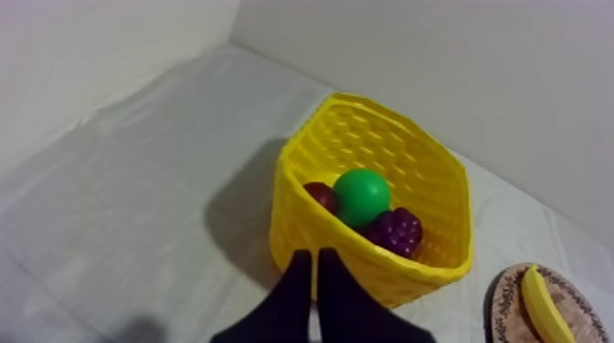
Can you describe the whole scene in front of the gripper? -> A yellow basket sits on a pale, whitish surface with a green ball, a dark red round item and a purple grape-like bunch inside. To the right, a banana lies on a round, patterned brown plate or mat. Plain pale walls stand behind, and dark gripper fingers show at the bottom edge.
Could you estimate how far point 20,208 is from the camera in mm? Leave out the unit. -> 269
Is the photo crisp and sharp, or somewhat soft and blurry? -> Somewhat soft and blurry
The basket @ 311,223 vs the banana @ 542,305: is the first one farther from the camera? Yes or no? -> No.
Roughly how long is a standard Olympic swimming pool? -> 50 metres
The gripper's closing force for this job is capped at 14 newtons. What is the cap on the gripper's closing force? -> The closing force is capped at 14 newtons.
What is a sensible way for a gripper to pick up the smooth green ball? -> Grip gently around its sides
